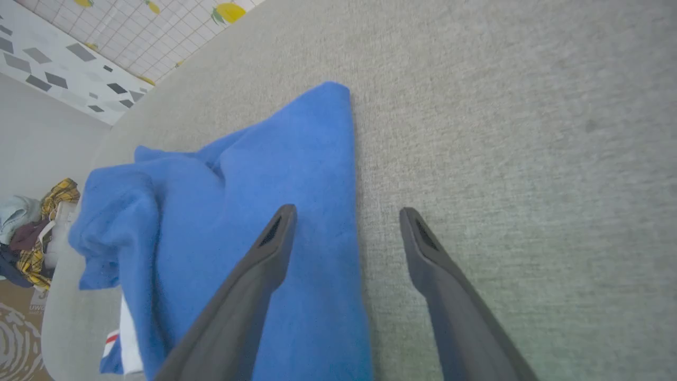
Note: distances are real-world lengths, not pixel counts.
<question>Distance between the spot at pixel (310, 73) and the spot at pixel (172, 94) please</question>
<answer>Just about 0.263 m.</answer>
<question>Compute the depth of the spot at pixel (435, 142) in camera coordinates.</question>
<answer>Roughly 0.127 m.</answer>
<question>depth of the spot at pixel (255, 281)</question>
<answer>Around 0.074 m.</answer>
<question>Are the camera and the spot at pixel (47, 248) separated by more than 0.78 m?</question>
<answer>Yep.</answer>
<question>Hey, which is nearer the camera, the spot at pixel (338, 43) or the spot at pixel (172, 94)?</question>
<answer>the spot at pixel (338, 43)</answer>
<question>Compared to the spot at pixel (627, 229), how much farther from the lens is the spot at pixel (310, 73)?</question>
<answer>My estimate is 0.115 m.</answer>
